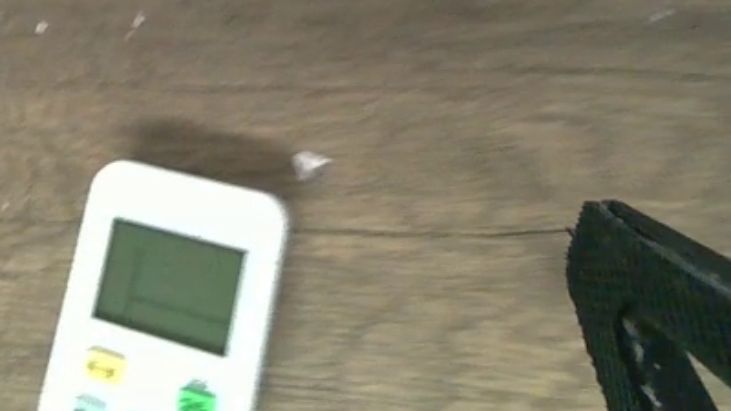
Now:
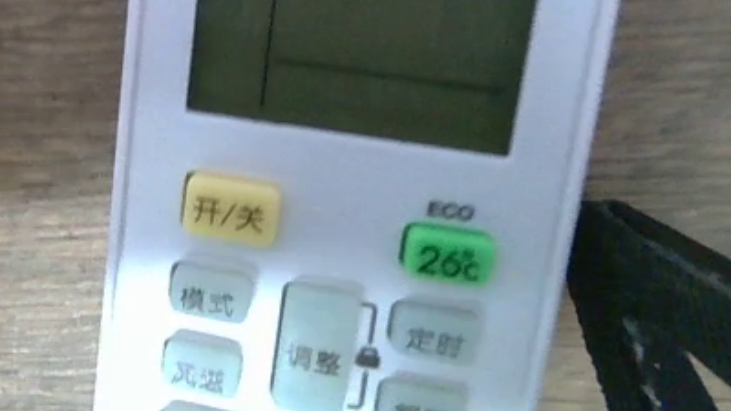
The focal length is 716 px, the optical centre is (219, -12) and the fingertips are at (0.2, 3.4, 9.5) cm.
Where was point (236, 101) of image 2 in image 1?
[114, 315]
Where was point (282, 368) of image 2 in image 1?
out of view
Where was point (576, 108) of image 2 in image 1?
[256, 336]
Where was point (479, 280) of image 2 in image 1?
out of view
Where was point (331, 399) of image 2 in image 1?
out of view
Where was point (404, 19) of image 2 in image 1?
[186, 285]
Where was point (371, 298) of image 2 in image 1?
out of view
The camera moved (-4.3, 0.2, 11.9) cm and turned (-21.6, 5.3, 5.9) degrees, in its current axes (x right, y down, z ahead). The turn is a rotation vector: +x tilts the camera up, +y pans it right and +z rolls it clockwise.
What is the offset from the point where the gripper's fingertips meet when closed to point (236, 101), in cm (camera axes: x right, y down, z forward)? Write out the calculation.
In image 1: (114, 315)
Lens distortion: small
With the camera's turn undone = (114, 315) rotated by (21.6, -5.3, -5.9) degrees = (76, 39)
Shift in x = 76 - 236 = -160 px
Pixels from centre = 76 - 219 = -143 px
Depth = (focal length * move right - pixels from centre * move ahead) / shift = (716 * (-4.3) - (-143) * 11.9) / (-160) = (-3078.8 - (-1701.7)) / (-160) = -1377.1 / (-160) = 8.6 cm
Right of the camera = (x - centre x) * depth / focal length = (236 - 219) * 8.6 / 716 = 0.2 cm
Down from the camera = (y - centre y) * depth / focal length = (101 - (-12)) * 8.6 / 716 = 1.4 cm
From the fingertips = (right, down, depth) - fingertips = (0.2, 1.4, 8.6) - (0.2, 3.4, 9.5) = (0.0, -2.0, -0.9) cm
Would the fingertips close on that exact spot? no
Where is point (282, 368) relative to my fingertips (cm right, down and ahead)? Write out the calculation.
In image 1: out of view, so can't triangulate
Estimated depth: about 8.7 cm
Right of the camera = (x - centre x) * depth / focal length = (282 - 219) * 8.7 / 716 = 0.8 cm
Down from the camera = (y - centre y) * depth / focal length = (368 - (-12)) * 8.7 / 716 = 4.6 cm
From the fingertips = (right, down, depth) - fingertips = (0.8, 4.6, 8.7) - (0.2, 3.4, 9.5) = (0.6, 1.2, -0.8) cm
Would the fingertips close on that exact spot? yes
